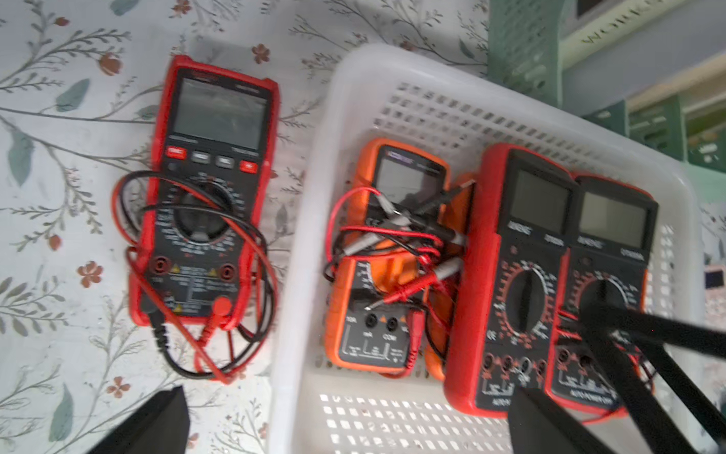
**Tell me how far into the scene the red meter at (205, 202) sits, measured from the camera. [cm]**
about 21.8 cm

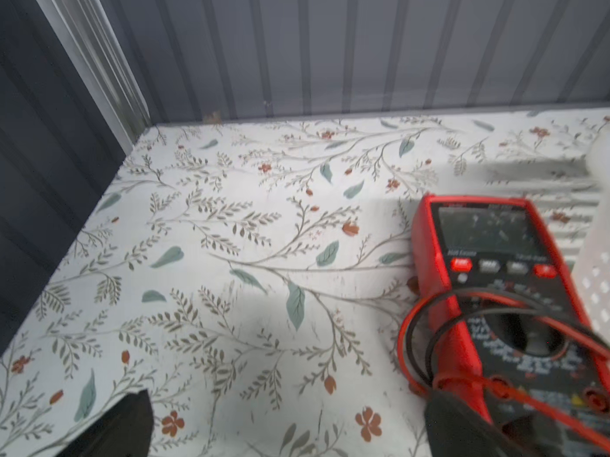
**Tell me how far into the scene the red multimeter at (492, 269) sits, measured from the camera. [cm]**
about 18.9 cm

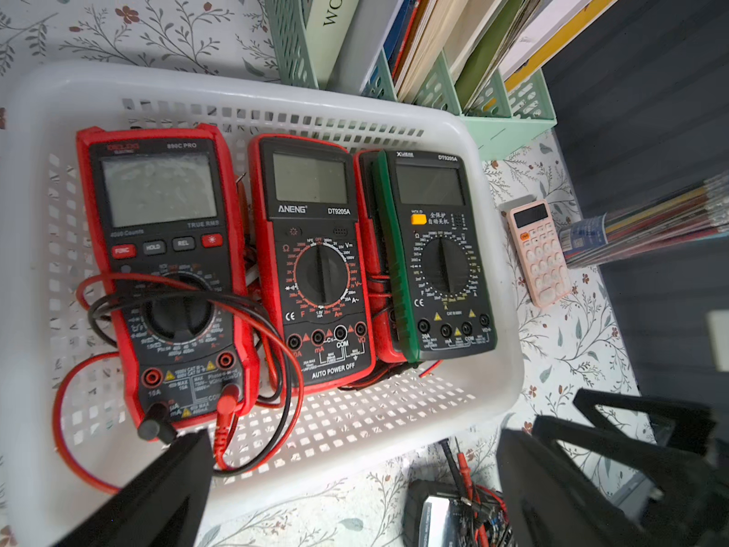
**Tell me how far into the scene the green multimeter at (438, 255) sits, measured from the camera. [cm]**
about 25.5 cm

